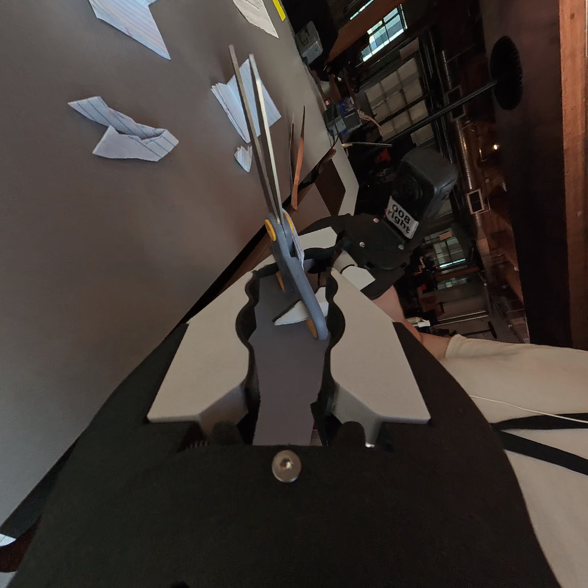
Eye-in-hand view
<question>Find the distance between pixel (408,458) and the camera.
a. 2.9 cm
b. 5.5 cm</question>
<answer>b.</answer>
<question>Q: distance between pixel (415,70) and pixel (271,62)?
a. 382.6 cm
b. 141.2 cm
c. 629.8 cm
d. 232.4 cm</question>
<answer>c.</answer>
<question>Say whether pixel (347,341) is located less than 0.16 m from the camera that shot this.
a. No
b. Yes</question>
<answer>b.</answer>
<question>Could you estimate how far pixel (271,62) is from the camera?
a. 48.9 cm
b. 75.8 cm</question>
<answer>a.</answer>
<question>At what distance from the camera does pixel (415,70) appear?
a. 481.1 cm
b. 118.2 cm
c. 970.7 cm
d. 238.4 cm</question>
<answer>a.</answer>
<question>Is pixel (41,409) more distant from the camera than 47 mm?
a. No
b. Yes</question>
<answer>b.</answer>
